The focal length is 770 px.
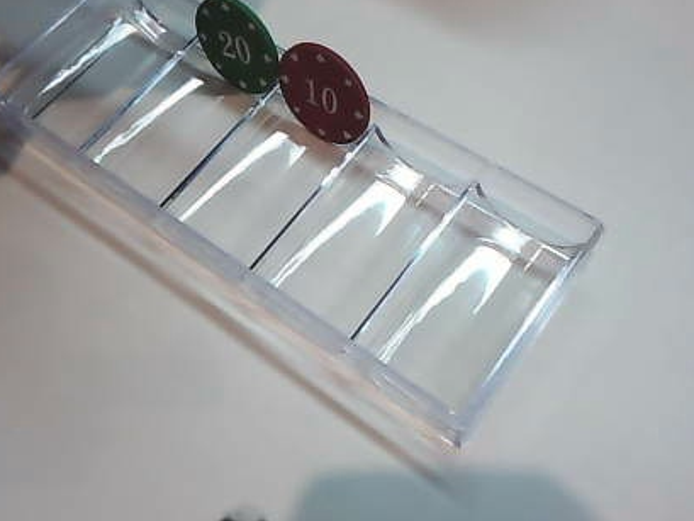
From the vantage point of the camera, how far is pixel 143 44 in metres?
0.306

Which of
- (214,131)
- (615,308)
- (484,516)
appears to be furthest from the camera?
(214,131)

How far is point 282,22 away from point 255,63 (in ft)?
0.145

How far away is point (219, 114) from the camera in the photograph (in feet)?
0.943

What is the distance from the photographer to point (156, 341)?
9.82 inches

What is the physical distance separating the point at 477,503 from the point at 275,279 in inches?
3.64

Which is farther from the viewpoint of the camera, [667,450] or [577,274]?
[577,274]

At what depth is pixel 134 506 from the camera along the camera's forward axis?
22.8 cm

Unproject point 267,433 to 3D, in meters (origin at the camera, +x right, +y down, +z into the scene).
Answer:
(-0.024, 0.052, 0.234)

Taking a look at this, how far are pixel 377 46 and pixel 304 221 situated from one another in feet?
0.266

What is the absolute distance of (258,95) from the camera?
0.289 meters

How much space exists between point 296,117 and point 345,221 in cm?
4.7

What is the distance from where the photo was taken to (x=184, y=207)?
271 mm

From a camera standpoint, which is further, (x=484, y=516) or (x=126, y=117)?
(x=126, y=117)

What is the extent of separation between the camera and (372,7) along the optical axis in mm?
305

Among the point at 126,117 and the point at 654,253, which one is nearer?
the point at 654,253

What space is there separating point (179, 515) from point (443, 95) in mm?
169

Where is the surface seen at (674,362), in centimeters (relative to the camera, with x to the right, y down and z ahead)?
(9.6, 3.0, 23.4)

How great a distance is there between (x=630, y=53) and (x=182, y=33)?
0.567 feet

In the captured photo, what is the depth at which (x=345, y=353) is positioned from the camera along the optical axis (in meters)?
0.243

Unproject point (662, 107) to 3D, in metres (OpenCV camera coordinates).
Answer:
(0.110, -0.054, 0.274)

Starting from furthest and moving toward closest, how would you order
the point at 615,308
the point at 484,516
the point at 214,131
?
1. the point at 214,131
2. the point at 615,308
3. the point at 484,516

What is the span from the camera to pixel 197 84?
0.295 m
